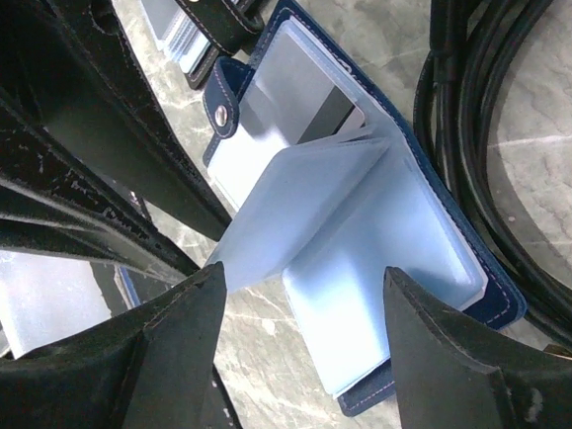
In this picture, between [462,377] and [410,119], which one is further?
[410,119]

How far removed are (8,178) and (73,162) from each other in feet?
0.051

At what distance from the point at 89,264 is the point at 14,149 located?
0.326 m

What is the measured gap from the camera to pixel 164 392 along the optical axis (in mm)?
93

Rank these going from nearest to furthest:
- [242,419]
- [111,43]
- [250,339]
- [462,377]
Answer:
[462,377] < [111,43] < [250,339] < [242,419]

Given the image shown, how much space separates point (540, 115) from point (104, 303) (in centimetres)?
37.8

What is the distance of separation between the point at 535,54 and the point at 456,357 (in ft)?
0.349

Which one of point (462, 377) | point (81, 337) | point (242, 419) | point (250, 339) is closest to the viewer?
point (462, 377)

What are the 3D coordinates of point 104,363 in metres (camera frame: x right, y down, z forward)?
(-0.029, 0.024, 0.070)

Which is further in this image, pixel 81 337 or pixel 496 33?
pixel 496 33

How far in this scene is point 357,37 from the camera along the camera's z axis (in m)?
0.171

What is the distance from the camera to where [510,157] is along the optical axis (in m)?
0.139

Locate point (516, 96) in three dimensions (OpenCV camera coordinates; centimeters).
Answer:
(7.5, -3.8, 13.4)

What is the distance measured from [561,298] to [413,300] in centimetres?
5.8

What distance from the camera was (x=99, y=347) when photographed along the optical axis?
79 mm

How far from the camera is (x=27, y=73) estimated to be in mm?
130

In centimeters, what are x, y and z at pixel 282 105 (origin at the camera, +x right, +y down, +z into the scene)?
(-0.1, -4.7, 18.6)

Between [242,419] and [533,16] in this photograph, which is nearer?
[533,16]

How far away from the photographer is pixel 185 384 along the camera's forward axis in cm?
10.7

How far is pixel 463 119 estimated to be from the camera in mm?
136

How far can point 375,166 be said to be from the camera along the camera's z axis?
0.519ft

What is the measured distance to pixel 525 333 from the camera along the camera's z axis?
5.65 inches
